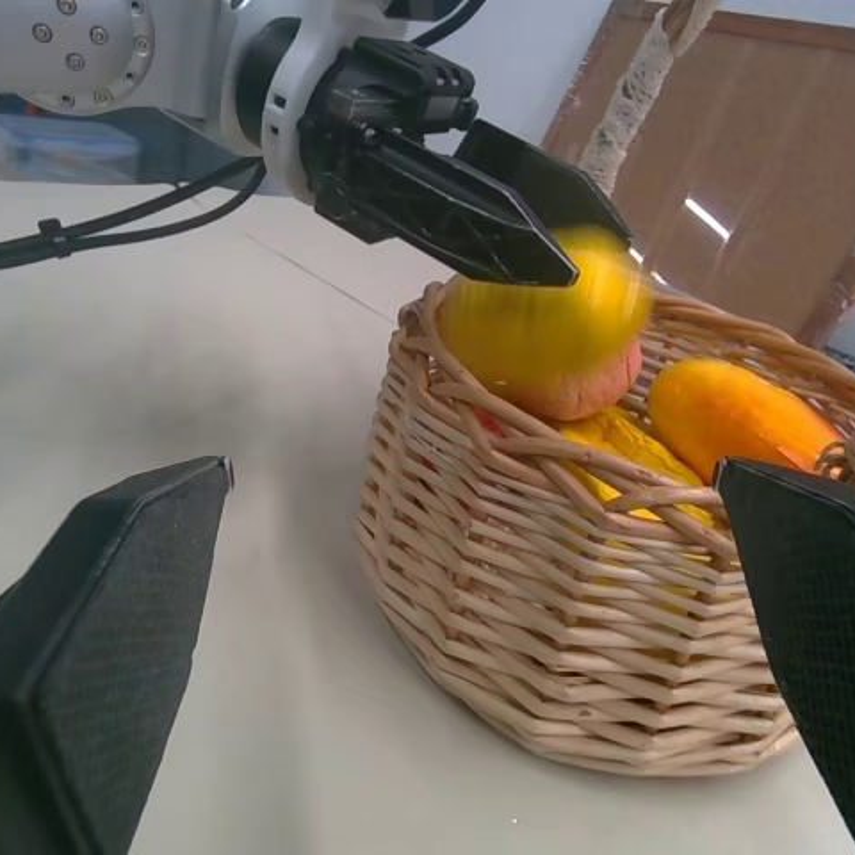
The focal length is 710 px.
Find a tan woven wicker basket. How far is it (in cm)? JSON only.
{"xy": [594, 627], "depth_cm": 18.0}
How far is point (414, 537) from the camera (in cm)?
21.9
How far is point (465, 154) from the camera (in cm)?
25.0
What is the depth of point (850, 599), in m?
0.070
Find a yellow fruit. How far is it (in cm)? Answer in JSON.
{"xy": [713, 408], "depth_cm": 28.5}
